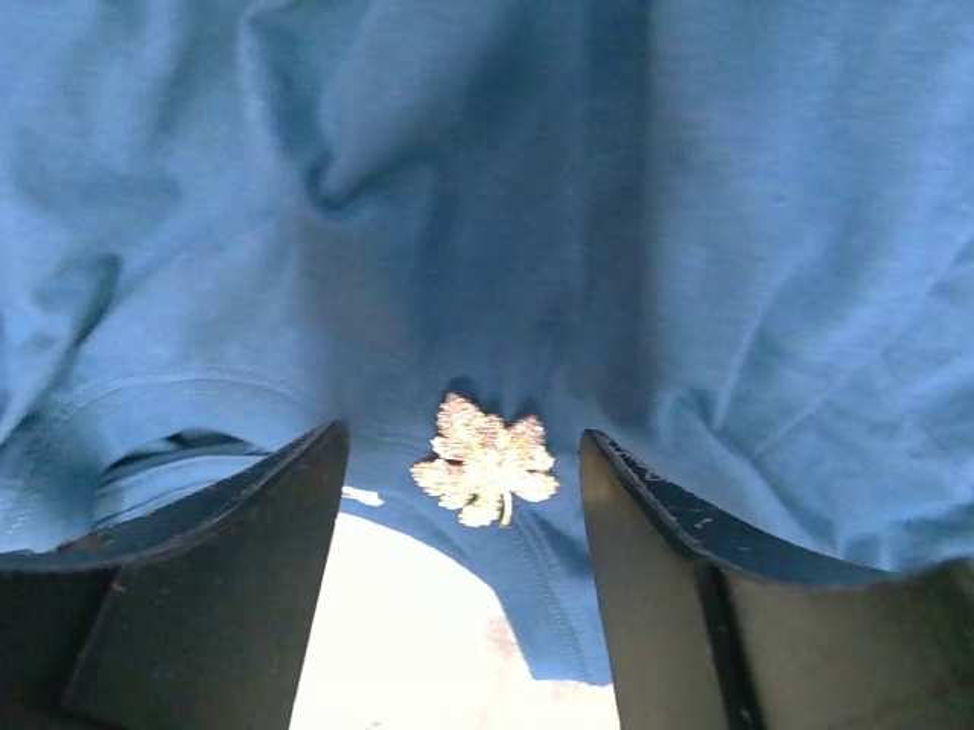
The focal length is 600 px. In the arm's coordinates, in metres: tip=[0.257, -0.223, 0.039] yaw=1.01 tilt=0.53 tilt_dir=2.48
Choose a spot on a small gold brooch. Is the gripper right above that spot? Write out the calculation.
Small gold brooch: at (489, 463)
Going straight down, the gripper lands at: (460, 412)
Gap right in the picture ≈ 0.008 m
Gap up in the picture ≈ -0.016 m
Picture right, in the arm's axes = (cos(yaw), sin(yaw)) = (cos(1.01), sin(1.01)) = (0.532, 0.847)
Picture up, in the arm's axes = (-sin(yaw), cos(yaw)) = (-0.847, 0.532)
Move = gap right × picture right + gap up × picture up = 0.008 × (0.532, 0.847) + (-0.016) × (-0.847, 0.532) = (0.018, -0.002) m
Target = tip + move = (0.257, -0.223) + (0.018, -0.002) = (0.275, -0.225) m
Length of the move = √(0.018² + (-0.002)²) = 0.018 m
Lined up (within 0.02 m)? 0.018 < 0.02, so yes
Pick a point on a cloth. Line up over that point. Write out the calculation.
Cloth: at (664, 224)
Going straight down, the gripper lands at: (460, 412)
Gap right in the picture ≈ 0.039 m
Gap up in the picture ≈ 0.055 m
Picture right, in the arm's axes = (cos(yaw), sin(yaw)) = (cos(1.01), sin(1.01)) = (0.532, 0.847)
Picture up, in the arm's axes = (-sin(yaw), cos(yaw)) = (-0.847, 0.532)
Move = gap right × picture right + gap up × picture up = 0.039 × (0.532, 0.847) + 0.055 × (-0.847, 0.532) = (-0.026, 0.062) m
Target = tip + move = (0.257, -0.223) + (-0.026, 0.062) = (0.231, -0.161) m
Length of the move = √((-0.026)² + 0.062²) = 0.067 m
Lined up to begin with (within 0.02 m)? 0.067 ≥ 0.02, so no
